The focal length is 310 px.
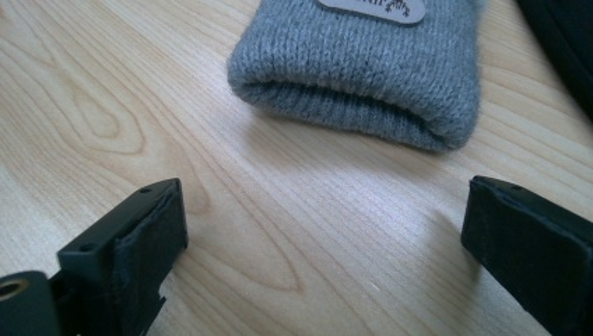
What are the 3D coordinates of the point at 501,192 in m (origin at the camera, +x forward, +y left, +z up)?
(0.071, -0.048, -0.006)

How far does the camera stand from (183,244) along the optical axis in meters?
0.092

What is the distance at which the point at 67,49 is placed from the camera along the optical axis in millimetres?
138

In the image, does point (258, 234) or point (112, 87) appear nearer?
point (258, 234)

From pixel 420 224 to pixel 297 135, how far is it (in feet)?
0.175

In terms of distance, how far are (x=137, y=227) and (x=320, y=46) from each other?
6.8 centimetres

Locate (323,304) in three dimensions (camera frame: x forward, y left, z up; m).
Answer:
(0.088, -0.008, -0.040)

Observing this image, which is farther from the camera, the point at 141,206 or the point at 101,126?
the point at 101,126

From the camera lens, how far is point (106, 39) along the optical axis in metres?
0.141

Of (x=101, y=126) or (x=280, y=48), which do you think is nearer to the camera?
(x=280, y=48)

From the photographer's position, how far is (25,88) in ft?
0.418

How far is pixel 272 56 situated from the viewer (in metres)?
0.091

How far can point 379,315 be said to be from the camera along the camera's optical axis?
87mm

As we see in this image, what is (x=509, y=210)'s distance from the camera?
0.068m

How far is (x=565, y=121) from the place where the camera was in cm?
11.9

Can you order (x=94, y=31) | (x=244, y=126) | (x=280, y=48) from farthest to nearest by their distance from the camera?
(x=94, y=31), (x=244, y=126), (x=280, y=48)

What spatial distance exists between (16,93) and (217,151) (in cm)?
9.3

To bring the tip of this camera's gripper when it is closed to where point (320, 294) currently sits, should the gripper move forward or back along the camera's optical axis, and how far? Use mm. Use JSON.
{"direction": "back", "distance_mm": 23}

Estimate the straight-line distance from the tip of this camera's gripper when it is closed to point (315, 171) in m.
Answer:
0.007

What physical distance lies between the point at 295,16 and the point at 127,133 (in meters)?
0.076

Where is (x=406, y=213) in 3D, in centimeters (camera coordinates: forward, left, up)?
(10.1, -3.7, -1.5)

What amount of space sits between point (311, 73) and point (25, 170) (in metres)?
0.108

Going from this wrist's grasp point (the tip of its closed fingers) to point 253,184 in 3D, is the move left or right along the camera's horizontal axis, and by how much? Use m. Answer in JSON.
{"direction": "left", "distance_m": 0.024}

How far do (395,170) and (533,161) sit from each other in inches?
2.03

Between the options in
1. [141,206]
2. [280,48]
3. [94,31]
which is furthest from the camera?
[94,31]

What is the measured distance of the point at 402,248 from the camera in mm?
96

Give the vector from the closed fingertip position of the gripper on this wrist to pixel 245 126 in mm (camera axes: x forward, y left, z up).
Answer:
(5, 28, 22)
